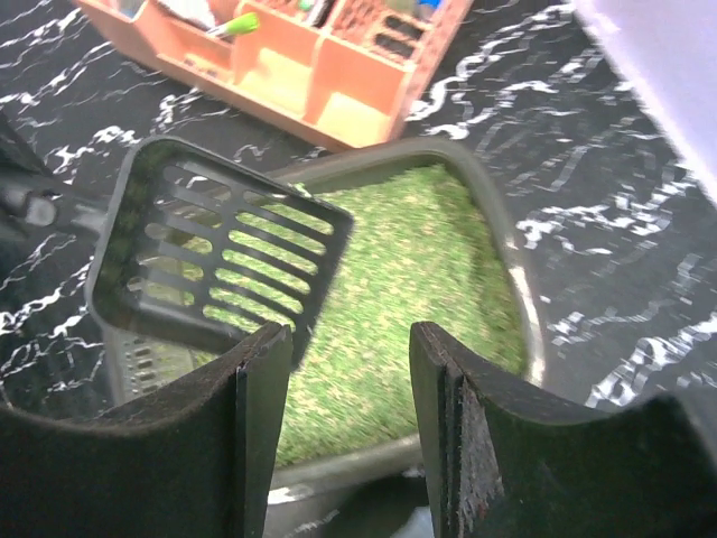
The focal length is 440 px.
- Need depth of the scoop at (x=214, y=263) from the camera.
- Somewhere near 23.9 cm.
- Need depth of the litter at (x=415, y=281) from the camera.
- Somewhere near 41.6 cm.
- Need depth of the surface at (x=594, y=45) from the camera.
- Somewhere near 45.9 cm.
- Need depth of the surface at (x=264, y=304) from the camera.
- Somewhere near 23.9 cm.
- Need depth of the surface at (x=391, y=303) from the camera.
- Somewhere near 41.2 cm.
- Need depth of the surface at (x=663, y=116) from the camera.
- Somewhere near 44.0 cm.
